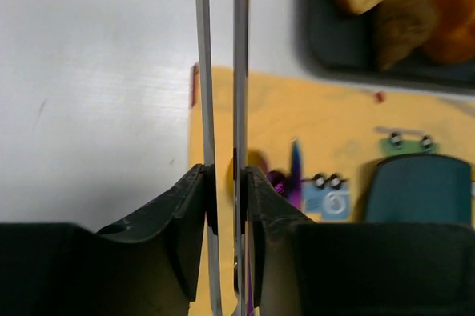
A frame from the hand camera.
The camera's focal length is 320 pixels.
Q: If a curtain were drawn across the photo starting from the right edge, would the black tray near (339, 38) be hidden before the centre is?
A: Yes.
Q: With col = 1 - int(2 * x / width), which index would the black tray near (339, 38) get, column 0 or column 1?
A: Column 0.
